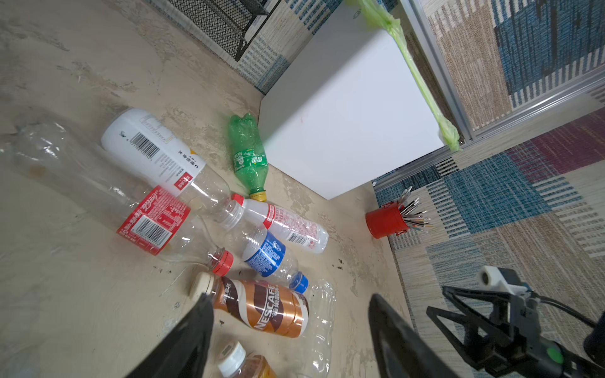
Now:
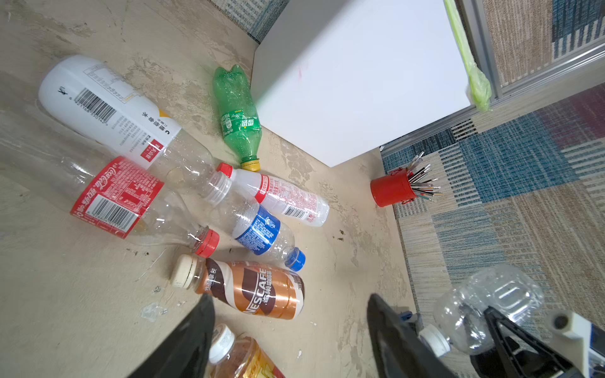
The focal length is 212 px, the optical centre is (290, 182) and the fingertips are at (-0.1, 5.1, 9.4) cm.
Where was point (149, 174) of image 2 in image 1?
[180, 200]
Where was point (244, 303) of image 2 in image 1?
[255, 318]
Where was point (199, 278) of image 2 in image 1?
[215, 294]
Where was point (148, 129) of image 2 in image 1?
[182, 164]
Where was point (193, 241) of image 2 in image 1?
[211, 260]
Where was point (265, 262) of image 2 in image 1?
[272, 282]
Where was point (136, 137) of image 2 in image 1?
[172, 170]
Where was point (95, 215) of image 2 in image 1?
[137, 232]
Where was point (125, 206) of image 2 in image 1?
[162, 225]
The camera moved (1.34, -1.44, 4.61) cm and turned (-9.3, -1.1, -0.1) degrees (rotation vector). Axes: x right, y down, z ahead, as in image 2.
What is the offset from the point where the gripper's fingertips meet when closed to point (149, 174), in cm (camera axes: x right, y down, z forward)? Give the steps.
Same point in image 1: (180, 200)
Lens distortion: small
Corrected for the turn = (180, 200) rotated by (9.3, 1.1, 0.1) degrees = (185, 165)
Shift in x = 185 - 149 = 36 px
Pixels from centre = 185 - 290 = -105 px
Depth = (focal length · move right - pixels from centre · move ahead) / shift = (212 · 1.34 - (-105) · 4.61) / 36 = (284.08 - (-484.05)) / 36 = 768.13 / 36 = 21.3 cm
Right of the camera = (x - centre x) · depth / focal length = (149 - 290) · 21.3 / 212 = -14.2 cm
Down from the camera = (y - centre y) · depth / focal length = (174 - 182) · 21.3 / 212 = -0.8 cm
Offset = (right, down, depth) - fingertips = (-14.2, -0.8, 21.3) - (-0.1, 5.1, 9.4) = (-14.1, -5.9, 11.9) cm
Between the fingers? no
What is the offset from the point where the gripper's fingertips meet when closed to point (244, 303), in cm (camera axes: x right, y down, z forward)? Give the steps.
Same point in image 1: (255, 318)
Lens distortion: small
Corrected for the turn = (255, 318) rotated by (9.3, 1.1, 0.1) degrees = (262, 273)
Shift in y = 273 - 303 = -30 px
Pixels from centre = 273 - 182 = 91 px
Depth = (focal length · move down - pixels from centre · move ahead) / shift = (212 · (-1.44) - 91 · 4.61) / (-30) = (-305.28 - 419.51) / (-30) = -724.79 / (-30) = 24.2 cm
Right of the camera ≈ -5.2 cm
Down from the camera ≈ 12.9 cm
Offset = (right, down, depth) - fingertips = (-5.2, 12.9, 24.2) - (-0.1, 5.1, 9.4) = (-5.1, 7.8, 14.8) cm
Between the fingers? no
